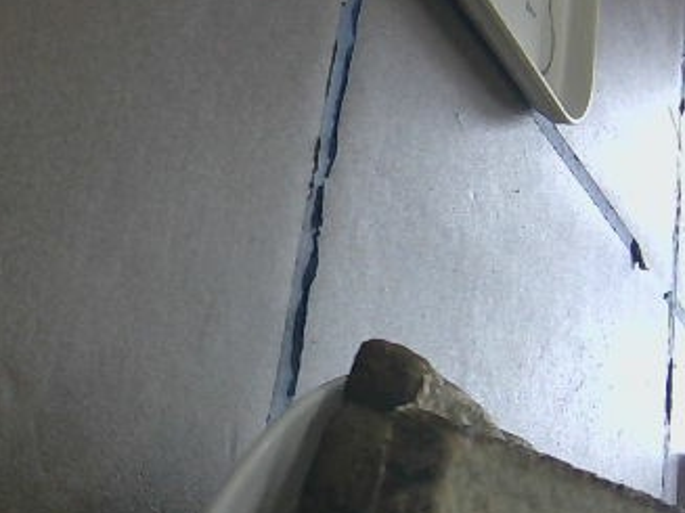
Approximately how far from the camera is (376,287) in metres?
0.30

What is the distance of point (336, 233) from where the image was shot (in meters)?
0.28

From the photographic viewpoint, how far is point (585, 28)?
18.26 inches

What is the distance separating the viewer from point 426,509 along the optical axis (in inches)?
7.28

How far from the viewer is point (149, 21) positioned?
216 millimetres

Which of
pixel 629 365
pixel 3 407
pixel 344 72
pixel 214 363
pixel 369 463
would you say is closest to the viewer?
pixel 3 407

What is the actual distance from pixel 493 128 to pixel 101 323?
22.8cm

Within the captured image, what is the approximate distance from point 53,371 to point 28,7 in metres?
0.07

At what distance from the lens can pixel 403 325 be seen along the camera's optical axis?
0.31 m

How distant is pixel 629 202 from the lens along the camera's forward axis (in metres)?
0.55

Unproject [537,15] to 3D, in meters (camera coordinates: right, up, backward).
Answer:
(0.081, 0.102, -0.428)

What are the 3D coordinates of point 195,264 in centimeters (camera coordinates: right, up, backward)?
(-3.4, -0.2, -22.5)

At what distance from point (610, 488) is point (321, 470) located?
0.217ft

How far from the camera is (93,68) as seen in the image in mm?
199

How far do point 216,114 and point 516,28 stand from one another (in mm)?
204

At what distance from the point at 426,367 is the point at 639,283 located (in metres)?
0.39

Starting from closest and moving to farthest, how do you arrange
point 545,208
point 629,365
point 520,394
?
point 520,394 → point 545,208 → point 629,365

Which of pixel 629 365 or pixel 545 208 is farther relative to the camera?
pixel 629 365

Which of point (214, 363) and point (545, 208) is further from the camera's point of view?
point (545, 208)

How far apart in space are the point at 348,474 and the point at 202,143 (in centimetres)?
8.5

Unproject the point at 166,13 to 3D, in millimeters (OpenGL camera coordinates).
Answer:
(-40, 56, -221)

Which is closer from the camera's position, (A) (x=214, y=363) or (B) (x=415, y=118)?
(A) (x=214, y=363)

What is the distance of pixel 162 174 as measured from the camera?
21.6 centimetres
